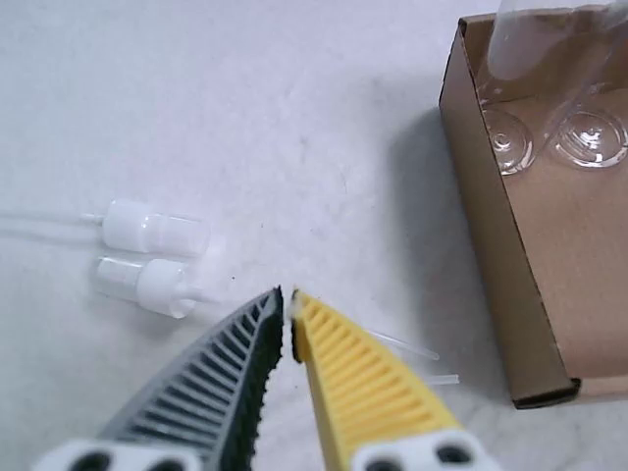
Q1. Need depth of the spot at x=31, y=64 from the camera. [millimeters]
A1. 342

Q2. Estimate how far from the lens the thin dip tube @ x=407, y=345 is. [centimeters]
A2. 21.2

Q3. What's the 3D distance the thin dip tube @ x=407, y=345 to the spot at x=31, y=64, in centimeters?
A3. 34.8

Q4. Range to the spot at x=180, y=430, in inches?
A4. 3.3

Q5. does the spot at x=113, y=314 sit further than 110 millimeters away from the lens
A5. Yes.

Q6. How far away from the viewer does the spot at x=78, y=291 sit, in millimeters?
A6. 249

